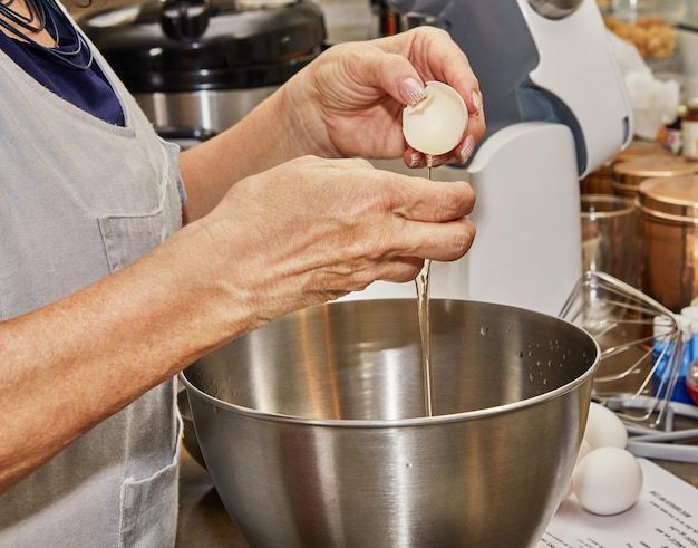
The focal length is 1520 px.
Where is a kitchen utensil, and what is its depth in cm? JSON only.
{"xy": [628, 346], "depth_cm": 123.2}
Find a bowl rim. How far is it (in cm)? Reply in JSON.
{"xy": [406, 420], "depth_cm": 80.5}
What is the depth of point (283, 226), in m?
0.844
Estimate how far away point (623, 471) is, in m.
1.040
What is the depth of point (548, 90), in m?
1.235
